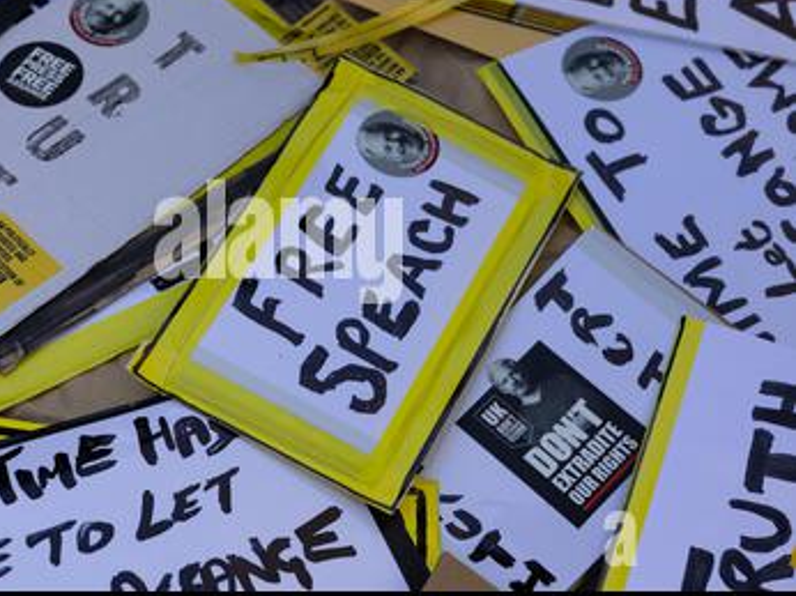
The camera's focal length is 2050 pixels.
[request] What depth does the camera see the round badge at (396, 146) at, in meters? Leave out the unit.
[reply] 1.3
